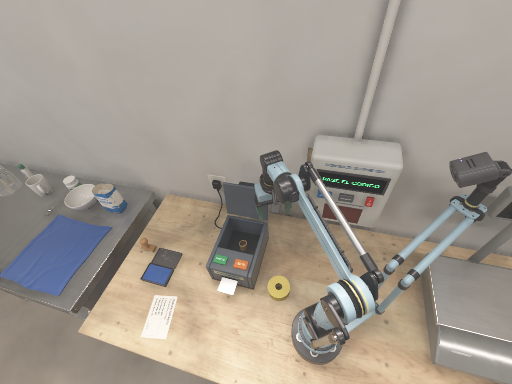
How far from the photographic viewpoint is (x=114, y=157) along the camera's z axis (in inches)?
46.67

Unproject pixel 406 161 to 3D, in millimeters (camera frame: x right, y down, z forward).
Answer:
(453, -92, 770)

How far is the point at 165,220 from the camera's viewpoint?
1.184 metres

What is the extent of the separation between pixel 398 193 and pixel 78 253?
1.299 meters

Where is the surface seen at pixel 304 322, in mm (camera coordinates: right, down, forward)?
(129, 348, 681)

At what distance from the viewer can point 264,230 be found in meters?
0.971

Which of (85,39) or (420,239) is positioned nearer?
(420,239)

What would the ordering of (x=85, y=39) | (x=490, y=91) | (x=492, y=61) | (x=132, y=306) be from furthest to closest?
1. (x=132, y=306)
2. (x=85, y=39)
3. (x=490, y=91)
4. (x=492, y=61)

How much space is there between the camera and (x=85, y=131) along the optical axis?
1098mm

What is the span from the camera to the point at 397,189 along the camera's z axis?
0.861 m

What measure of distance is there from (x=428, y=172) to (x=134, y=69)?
0.957m

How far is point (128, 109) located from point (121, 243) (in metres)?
0.594

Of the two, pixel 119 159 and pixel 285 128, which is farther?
pixel 119 159

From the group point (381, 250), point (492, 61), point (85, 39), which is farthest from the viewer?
point (381, 250)

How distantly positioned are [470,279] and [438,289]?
113 millimetres

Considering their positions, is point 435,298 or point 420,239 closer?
point 420,239

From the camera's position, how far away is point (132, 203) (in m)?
1.270

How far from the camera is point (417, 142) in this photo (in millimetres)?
714

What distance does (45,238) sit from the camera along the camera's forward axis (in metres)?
1.168

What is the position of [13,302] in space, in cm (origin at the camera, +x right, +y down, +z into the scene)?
(-182.6, 83.2, 192.4)

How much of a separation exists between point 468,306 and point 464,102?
23.05 inches

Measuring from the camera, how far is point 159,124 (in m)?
0.942

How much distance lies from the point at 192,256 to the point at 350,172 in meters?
0.701
